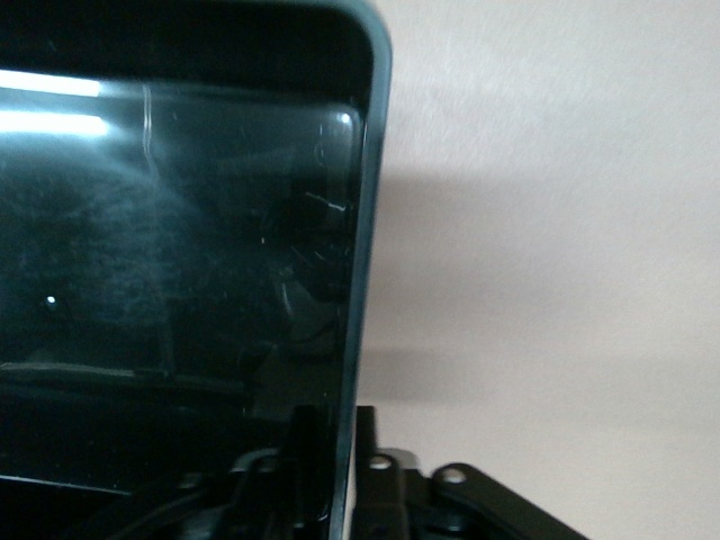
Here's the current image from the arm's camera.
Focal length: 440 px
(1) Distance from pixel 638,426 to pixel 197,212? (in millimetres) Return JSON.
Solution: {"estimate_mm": 231}
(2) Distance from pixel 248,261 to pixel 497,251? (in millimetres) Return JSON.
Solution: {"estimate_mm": 111}
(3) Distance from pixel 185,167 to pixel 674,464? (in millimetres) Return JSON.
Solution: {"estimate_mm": 271}
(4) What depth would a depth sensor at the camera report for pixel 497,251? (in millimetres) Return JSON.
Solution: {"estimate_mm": 193}
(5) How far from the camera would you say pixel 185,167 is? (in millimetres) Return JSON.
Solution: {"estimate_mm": 185}
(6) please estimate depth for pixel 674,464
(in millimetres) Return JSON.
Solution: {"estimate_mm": 214}
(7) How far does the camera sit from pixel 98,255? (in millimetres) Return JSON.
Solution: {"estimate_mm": 199}
